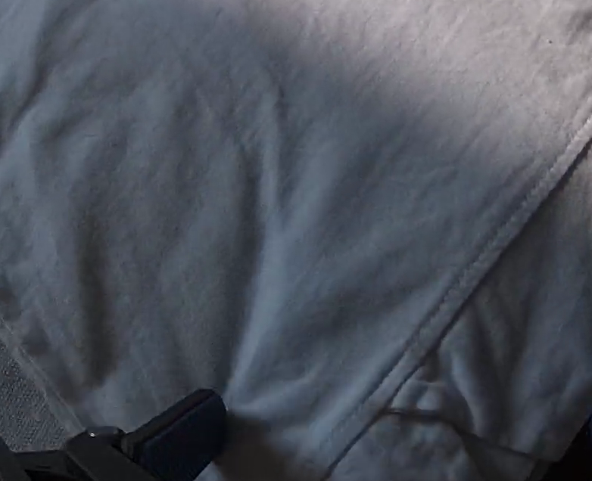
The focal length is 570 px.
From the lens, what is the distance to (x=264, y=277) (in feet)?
0.547

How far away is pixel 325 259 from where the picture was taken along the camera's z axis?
167mm

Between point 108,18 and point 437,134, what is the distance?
0.142 meters

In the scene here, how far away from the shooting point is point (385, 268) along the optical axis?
16.4 cm

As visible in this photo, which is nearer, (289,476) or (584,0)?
(289,476)

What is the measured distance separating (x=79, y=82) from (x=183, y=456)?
0.147 meters

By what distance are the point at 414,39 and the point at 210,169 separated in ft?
0.284

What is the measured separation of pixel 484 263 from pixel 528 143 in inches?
1.86

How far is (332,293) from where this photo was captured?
0.163 meters

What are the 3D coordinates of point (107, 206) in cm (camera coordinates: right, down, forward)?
(-6.3, -1.1, 18.0)

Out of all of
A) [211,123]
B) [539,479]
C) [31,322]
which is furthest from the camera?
[211,123]

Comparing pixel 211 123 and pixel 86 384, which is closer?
pixel 86 384

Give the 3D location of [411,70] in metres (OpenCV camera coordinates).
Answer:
(0.039, -0.060, 0.189)

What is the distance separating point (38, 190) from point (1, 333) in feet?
0.164

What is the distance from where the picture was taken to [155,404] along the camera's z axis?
15.6 cm

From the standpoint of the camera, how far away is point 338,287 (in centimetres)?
16.3

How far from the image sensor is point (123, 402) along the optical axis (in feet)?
0.514

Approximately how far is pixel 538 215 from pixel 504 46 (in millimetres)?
69

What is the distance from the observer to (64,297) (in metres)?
0.169

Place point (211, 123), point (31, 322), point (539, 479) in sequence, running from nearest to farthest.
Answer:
point (539, 479), point (31, 322), point (211, 123)

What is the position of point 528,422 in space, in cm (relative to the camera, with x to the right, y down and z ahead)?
(6.6, 5.3, 14.7)

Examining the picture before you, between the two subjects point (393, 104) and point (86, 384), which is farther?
point (393, 104)

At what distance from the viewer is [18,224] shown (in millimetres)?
180
